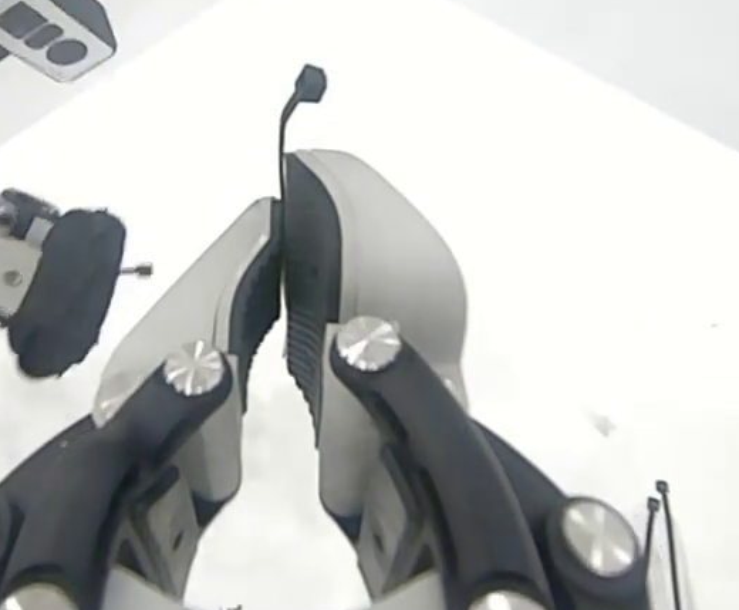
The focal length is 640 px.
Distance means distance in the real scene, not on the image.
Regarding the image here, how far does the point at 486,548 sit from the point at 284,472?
0.309 meters

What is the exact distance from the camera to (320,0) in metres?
0.561

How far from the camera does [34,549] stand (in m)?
0.066

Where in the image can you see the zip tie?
(310, 84)

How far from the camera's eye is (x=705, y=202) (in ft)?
1.300

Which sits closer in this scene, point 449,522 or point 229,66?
point 449,522

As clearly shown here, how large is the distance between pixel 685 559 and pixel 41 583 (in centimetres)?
31.5

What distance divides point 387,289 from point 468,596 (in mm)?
42

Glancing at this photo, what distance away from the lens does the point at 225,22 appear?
0.572 m

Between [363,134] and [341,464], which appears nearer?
[341,464]

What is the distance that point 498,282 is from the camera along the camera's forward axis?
39.8cm

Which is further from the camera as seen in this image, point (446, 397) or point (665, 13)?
point (665, 13)

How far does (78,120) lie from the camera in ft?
1.785

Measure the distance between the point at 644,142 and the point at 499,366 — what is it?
17.9 cm

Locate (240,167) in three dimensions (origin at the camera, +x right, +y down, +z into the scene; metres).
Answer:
(-0.104, -0.111, 0.482)

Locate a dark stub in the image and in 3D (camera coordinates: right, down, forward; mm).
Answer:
(138, 270), at (-172, -27, 449)

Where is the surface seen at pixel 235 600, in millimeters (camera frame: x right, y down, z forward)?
(-71, 144, 343)

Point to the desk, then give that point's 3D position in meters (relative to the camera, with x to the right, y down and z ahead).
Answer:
(736, 287), at (0.190, -0.015, 0.371)

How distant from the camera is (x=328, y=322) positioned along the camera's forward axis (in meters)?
0.102

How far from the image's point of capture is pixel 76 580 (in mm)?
64
